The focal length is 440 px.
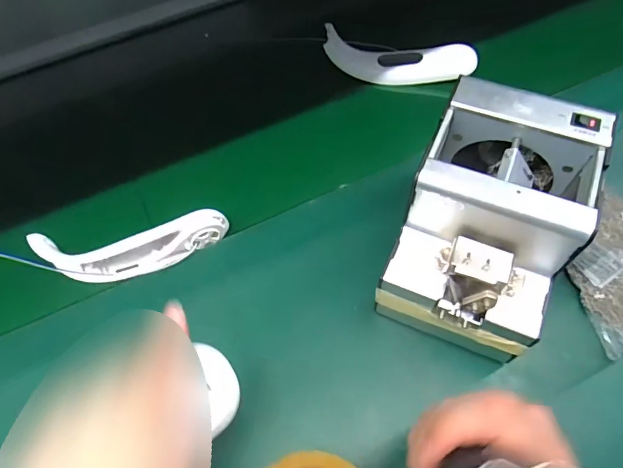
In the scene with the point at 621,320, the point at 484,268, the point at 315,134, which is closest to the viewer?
the point at 484,268

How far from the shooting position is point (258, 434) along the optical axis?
1.399 feet

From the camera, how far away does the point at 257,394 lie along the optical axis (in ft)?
1.438

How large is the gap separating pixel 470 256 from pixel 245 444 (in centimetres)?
27.8

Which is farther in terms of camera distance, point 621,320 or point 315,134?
point 315,134

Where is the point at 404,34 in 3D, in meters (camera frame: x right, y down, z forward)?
(0.159, -0.341, 0.745)

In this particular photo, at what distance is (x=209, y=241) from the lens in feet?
1.524

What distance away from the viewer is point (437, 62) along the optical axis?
572 millimetres

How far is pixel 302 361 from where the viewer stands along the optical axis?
44.8 cm

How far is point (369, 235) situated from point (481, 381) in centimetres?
17.2

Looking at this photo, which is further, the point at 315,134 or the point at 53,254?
the point at 315,134

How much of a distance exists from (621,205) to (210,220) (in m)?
0.400

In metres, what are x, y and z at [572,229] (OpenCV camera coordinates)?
(0.178, -0.003, 0.297)

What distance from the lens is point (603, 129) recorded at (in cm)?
33.5

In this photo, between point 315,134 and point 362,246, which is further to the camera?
point 315,134

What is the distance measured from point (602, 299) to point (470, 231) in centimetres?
16.8

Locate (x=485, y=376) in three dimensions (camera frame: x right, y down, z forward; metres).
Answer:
(0.158, 0.130, 0.396)

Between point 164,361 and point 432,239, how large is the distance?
9.11 inches

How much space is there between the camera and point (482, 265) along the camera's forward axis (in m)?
0.331

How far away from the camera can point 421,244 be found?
1.210 ft

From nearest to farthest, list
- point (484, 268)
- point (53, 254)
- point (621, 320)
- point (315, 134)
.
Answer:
point (484, 268) < point (621, 320) < point (53, 254) < point (315, 134)

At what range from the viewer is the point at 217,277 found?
451 mm

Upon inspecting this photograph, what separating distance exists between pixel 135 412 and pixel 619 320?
1.380 ft
